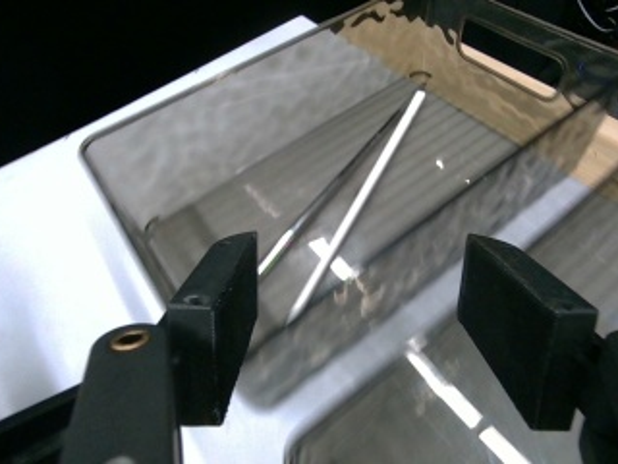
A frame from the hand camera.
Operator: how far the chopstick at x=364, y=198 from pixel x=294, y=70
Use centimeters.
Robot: 9.6 cm
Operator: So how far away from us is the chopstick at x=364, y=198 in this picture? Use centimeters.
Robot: 27.8 cm
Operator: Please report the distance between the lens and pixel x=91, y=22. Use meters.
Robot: 0.398 m
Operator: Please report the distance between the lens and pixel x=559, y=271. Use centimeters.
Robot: 23.0 cm
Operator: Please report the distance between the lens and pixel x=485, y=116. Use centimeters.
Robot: 30.7 cm
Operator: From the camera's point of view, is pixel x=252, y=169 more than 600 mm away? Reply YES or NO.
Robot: NO
